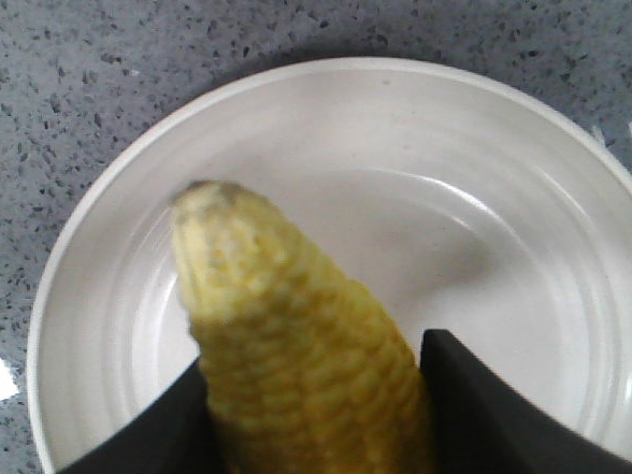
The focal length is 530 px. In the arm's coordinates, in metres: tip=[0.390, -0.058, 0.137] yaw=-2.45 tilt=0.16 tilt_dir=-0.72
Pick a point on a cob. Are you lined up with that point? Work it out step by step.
Cob: at (319, 400)
Where the gripper would land: (328, 367)
Gap right in the image: about -0.002 m
Gap up in the image: about 0.010 m, ignoring height (the point only appears below the landing spot because of the viewpoint)
Image right, in the arm's axes = (cos(yaw), sin(yaw)) = (cos(-2.45), sin(-2.45)) = (-0.770, -0.638)
Image up, in the arm's axes = (-sin(yaw), cos(yaw)) = (0.638, -0.770)
Move = gap right * image right + gap up * image up = -0.002 * (-0.770, -0.638) + 0.010 * (0.638, -0.770) = (0.008, -0.006) m
Goal = tip + move = (0.390, -0.058) + (0.008, -0.006) = (0.398, -0.064) m
Distance to move = sqrt(0.008^2 + (-0.006)^2) = 0.010 m
Lined up (within 0.02 m)? 0.010 < 0.02, so yes
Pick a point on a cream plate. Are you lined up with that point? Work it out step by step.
Cream plate: at (493, 226)
Where the gripper would land: (328, 367)
Gap right in the image: about 0.051 m
Gap up in the image: about 0.023 m
Image right, in the arm's axes = (cos(yaw), sin(yaw)) = (cos(-2.45), sin(-2.45)) = (-0.770, -0.638)
Image up, in the arm's axes = (-sin(yaw), cos(yaw)) = (0.638, -0.770)
Move = gap right * image right + gap up * image up = 0.051 * (-0.770, -0.638) + 0.023 * (0.638, -0.770) = (-0.025, -0.050) m
Goal = tip + move = (0.390, -0.058) + (-0.025, -0.050) = (0.365, -0.108) m
Distance to move = sqrt((-0.025)^2 + (-0.050)^2) = 0.056 m
Lined up (within 0.02 m)? 0.056 >= 0.02, so no
